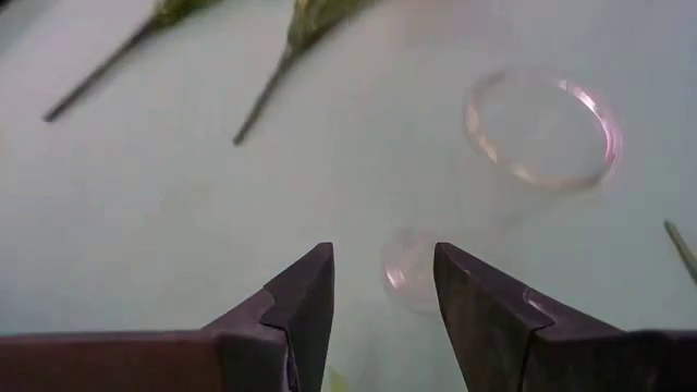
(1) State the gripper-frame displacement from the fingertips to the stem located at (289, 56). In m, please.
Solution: 0.065 m to the left, 0.068 m up and 0.229 m forward from the fingertips.
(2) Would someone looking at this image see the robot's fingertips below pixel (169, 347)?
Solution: No.
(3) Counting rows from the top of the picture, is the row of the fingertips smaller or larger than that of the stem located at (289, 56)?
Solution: The row number is larger for the fingertips.
